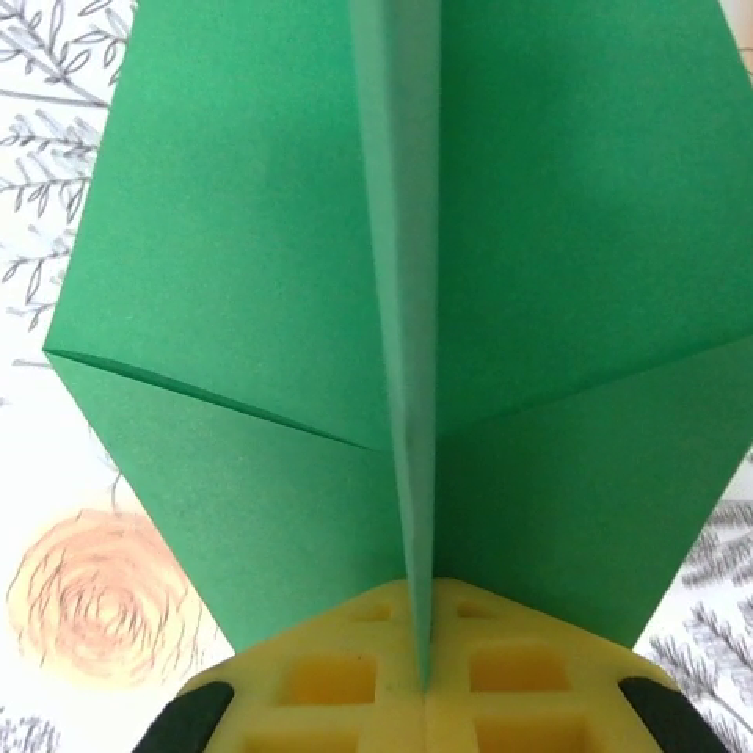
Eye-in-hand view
Question: side-to-side offset of the thin bright green paper sheet at (x=364, y=361) from fingertips
Answer: Left by 0.8 cm.

Question: In the wrist camera image, does the gripper need to move up or down to point straight at the thin bright green paper sheet at (x=364, y=361)?
(A) up
(B) down
Answer: (A) up

